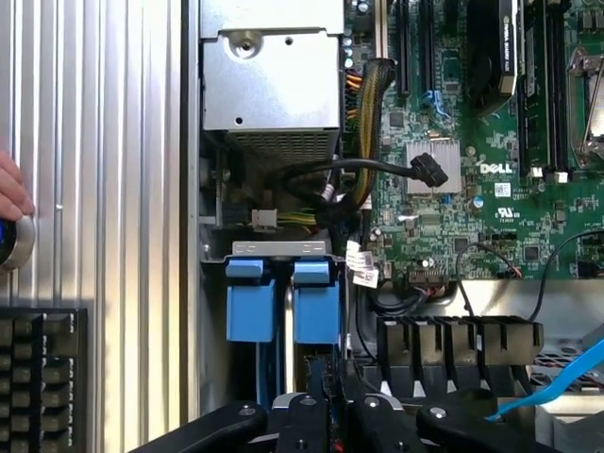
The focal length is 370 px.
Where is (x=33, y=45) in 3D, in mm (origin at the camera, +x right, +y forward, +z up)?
(-256, 352, 177)

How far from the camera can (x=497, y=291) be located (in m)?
0.32

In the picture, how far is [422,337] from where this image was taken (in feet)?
0.77

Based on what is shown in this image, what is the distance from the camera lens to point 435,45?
31.5 cm

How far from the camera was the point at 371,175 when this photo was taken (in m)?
0.24

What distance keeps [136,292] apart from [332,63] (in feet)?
0.90

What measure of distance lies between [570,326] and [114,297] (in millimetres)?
406

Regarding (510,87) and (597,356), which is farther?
(510,87)

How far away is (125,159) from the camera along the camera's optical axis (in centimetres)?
34.5

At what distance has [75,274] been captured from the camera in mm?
342

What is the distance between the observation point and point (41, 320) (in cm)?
30.9

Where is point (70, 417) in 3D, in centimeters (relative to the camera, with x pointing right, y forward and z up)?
(-19.6, 31.2, -15.9)

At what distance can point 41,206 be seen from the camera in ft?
1.13

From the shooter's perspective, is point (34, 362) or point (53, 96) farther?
point (53, 96)

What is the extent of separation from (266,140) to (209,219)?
0.05 metres

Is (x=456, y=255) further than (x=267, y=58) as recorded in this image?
Yes

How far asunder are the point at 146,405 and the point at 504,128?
399 mm
